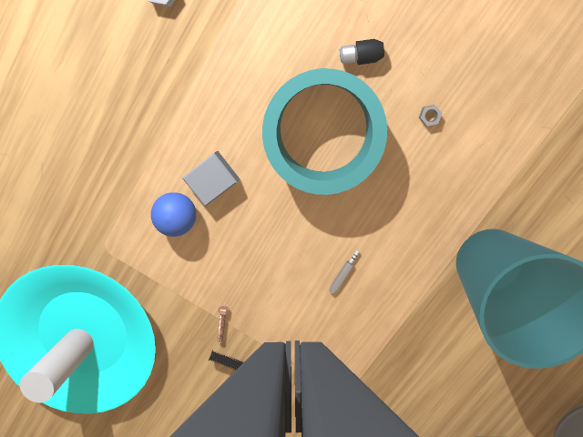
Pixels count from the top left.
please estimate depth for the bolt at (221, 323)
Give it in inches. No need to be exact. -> Its depth is about 19 inches.
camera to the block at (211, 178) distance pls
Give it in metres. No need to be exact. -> Its depth is about 0.43 metres.
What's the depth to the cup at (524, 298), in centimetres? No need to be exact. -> The cup at (524, 298) sits about 43 centimetres away.
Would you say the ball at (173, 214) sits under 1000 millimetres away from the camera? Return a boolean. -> true
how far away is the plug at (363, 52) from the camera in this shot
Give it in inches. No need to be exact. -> Roughly 16 inches.
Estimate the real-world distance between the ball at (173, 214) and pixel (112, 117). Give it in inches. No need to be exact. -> About 4 inches, straight-line.
